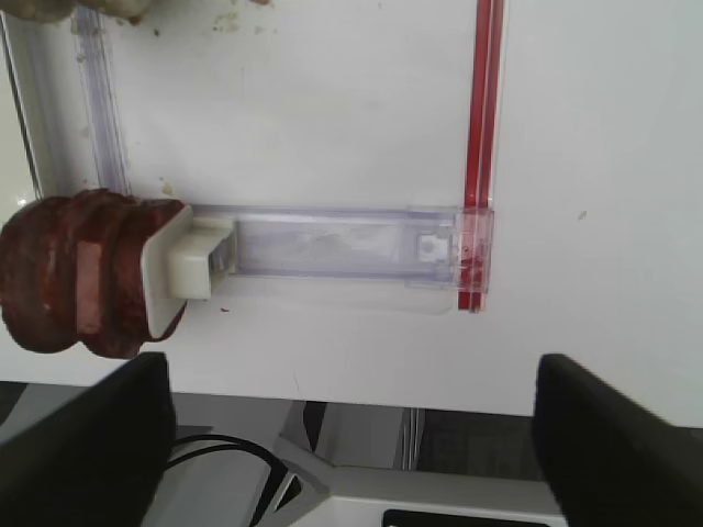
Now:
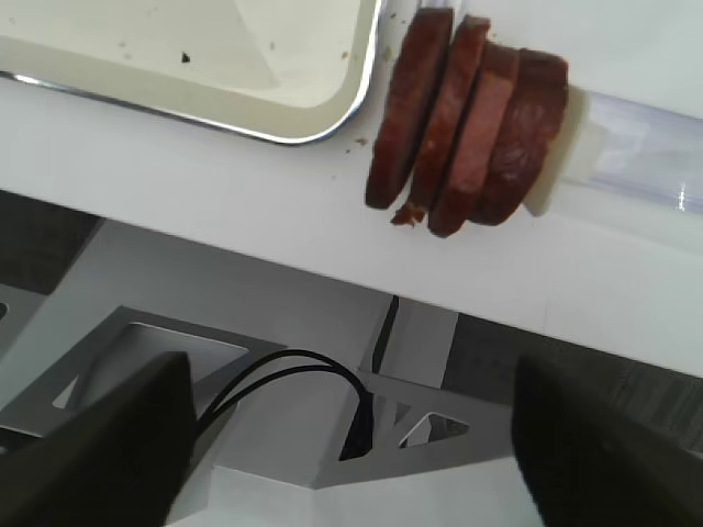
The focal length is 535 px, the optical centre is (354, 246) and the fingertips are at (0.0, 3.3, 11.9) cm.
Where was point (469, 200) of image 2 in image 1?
[100, 336]
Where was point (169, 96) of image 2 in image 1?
out of view
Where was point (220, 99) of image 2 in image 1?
out of view
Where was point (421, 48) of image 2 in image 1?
[6, 246]
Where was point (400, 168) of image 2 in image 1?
[39, 325]
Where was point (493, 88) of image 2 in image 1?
[87, 252]
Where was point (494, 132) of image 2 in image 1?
[96, 285]
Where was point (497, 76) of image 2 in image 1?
[87, 242]
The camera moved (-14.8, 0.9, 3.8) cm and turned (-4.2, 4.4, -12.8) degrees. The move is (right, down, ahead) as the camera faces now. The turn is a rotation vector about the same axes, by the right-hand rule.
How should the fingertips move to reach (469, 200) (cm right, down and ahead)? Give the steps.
Same point in image 1: (100, 336)
Lens distortion: small
Corrected for the turn = (100, 336) rotated by (4.2, -4.4, 12.8) degrees = (40, 234)
Parallax in x = 40 - 469 = -429 px
Pixels from centre = 40 - 354 = -314 px
Depth = (focal length · move right - pixels from centre · move ahead) / parallax = (535 · (-14.8) - (-314) · 3.8) / (-429) = (-7918 - (-1193.2)) / (-429) = -6724.8 / (-429) = 15.7 cm
Right of the camera = (x - centre x) · depth / focal length = (469 - 354) · 15.7 / 535 = 3.4 cm
Down from the camera = (y - centre y) · depth / focal length = (200 - 246) · 15.7 / 535 = -1.3 cm
Offset = (right, down, depth) - fingertips = (3.4, -1.3, 15.7) - (0.0, 3.3, 11.9) = (3.4, -4.6, 3.8) cm
Is that point where the fingertips would close? no
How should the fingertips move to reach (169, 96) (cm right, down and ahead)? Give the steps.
Same point in image 1: out of view, so can't triangulate
Estimated depth ≈ 20.7 cm
Right of the camera = (x - centre x) · depth / focal length = (169 - 354) · 20.7 / 535 = -7.2 cm
Down from the camera = (y - centre y) · depth / focal length = (96 - 246) · 20.7 / 535 = -5.8 cm
Offset = (right, down, depth) - fingertips = (-7.2, -5.8, 20.7) - (0.0, 3.3, 11.9) = (-7.2, -9.1, 8.8) cm
Is that point where the fingertips would close? no
